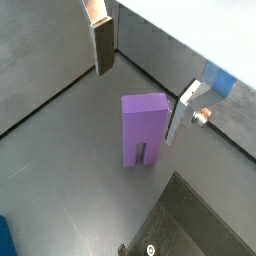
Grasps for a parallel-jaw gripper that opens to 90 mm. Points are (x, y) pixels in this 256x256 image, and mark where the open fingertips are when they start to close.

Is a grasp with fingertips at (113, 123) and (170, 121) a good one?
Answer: Yes

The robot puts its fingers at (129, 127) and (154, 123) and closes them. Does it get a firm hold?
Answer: No

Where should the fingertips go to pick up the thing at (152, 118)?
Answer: [[113, 129], [170, 121]]

